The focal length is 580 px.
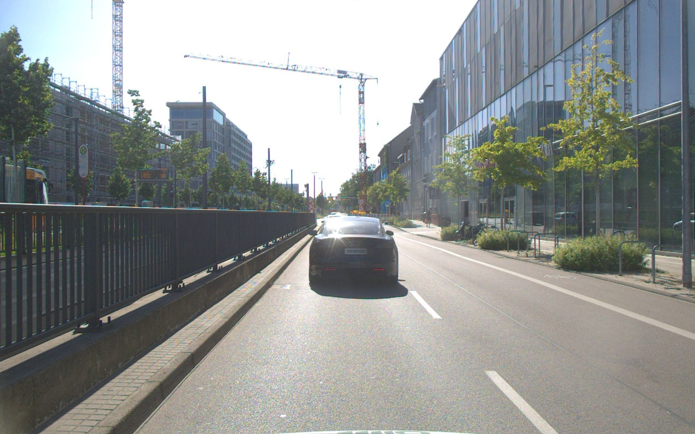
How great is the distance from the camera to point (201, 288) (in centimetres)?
789

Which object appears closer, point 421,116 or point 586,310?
point 586,310

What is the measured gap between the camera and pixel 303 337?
23.8 feet

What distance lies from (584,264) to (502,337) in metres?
10.3

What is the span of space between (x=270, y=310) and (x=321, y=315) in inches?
37.6

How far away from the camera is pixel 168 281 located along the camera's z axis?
276 inches

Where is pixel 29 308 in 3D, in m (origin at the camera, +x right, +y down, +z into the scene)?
(-2.11, 0.58, 3.90)

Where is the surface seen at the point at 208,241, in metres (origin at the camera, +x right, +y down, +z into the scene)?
(-2.18, 0.36, 9.19)

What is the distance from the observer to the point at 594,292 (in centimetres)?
1170

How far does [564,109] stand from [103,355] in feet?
53.0

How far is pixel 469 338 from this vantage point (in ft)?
24.2

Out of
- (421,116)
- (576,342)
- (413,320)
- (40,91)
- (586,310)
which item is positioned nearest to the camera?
(576,342)

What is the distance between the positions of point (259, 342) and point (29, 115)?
1309cm

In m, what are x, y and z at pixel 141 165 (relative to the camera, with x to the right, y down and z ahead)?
(-9.46, -2.26, 26.87)

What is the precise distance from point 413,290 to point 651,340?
5.10 metres

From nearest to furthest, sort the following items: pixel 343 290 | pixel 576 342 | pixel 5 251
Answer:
pixel 5 251 < pixel 576 342 < pixel 343 290

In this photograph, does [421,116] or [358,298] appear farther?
[421,116]

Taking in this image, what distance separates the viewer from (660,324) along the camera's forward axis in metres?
8.38

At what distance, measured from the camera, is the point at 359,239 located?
11815mm

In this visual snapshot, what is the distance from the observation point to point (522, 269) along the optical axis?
16.8 m

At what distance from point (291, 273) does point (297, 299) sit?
15.0ft

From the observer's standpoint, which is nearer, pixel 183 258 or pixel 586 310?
pixel 183 258

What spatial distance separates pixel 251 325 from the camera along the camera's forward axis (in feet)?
26.4
